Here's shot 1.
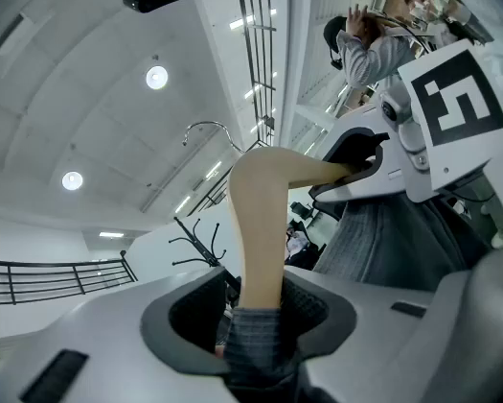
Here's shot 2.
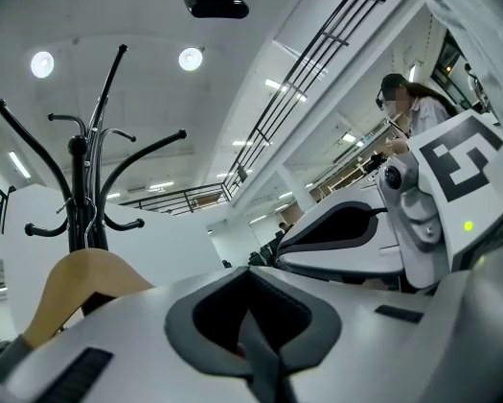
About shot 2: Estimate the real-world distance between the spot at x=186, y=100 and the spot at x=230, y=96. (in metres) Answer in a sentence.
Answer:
In the real scene, the spot at x=186, y=100 and the spot at x=230, y=96 are separated by 1.45 metres, point to point.
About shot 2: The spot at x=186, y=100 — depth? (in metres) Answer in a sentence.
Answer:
From where the picture was taken, the spot at x=186, y=100 is about 3.65 metres away.
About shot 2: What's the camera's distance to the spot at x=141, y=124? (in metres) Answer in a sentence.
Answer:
Seen from the camera, the spot at x=141, y=124 lies at a depth of 3.50 metres.
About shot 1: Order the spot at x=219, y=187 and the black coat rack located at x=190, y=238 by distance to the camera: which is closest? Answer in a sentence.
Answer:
In the depth comparison of the spot at x=219, y=187 and the black coat rack located at x=190, y=238, the closer one is the black coat rack located at x=190, y=238.
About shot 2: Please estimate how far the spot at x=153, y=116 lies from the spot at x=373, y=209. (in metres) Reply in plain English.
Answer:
Straight-line distance, the spot at x=153, y=116 to the spot at x=373, y=209: 5.32 metres.
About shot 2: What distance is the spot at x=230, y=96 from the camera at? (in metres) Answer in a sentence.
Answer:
From the lens, the spot at x=230, y=96 is about 4.14 metres away.
